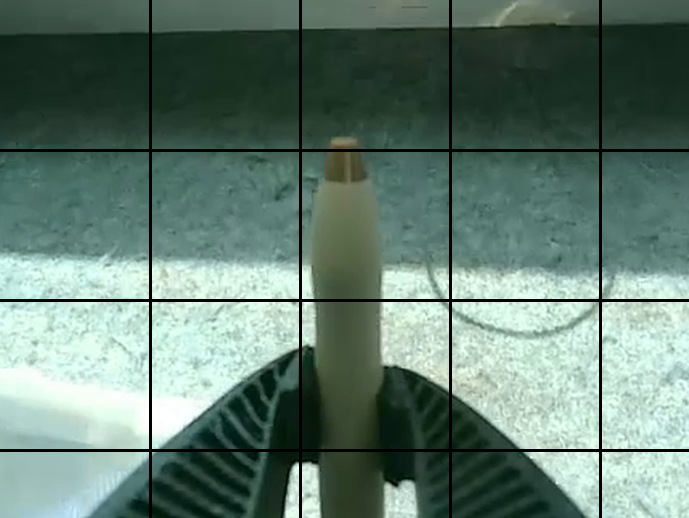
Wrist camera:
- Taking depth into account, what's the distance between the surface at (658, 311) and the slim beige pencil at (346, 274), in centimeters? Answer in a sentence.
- The estimated distance from the slim beige pencil at (346, 274) to the surface at (658, 311) is 24.5 cm.
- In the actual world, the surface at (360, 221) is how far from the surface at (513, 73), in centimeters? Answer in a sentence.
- The surface at (360, 221) and the surface at (513, 73) sit about 33.7 cm from each other.
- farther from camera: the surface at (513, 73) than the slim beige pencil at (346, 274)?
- yes
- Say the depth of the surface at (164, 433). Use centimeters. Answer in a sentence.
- The surface at (164, 433) appears at a camera distance of 31.8 cm.
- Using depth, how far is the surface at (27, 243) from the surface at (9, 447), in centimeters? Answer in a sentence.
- The direct distance between the surface at (27, 243) and the surface at (9, 447) works out to 11.6 cm.
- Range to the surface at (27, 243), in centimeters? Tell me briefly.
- The surface at (27, 243) sits 39.7 cm from the camera.
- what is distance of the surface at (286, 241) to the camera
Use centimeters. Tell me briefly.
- The depth of the surface at (286, 241) is 36.9 cm.
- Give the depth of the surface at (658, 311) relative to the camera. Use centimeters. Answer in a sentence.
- By my estimate, the surface at (658, 311) is 31.2 cm from the camera.
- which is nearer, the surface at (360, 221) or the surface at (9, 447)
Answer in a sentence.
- In the comparison between the surface at (360, 221) and the surface at (9, 447), the closer to the camera is the surface at (360, 221).
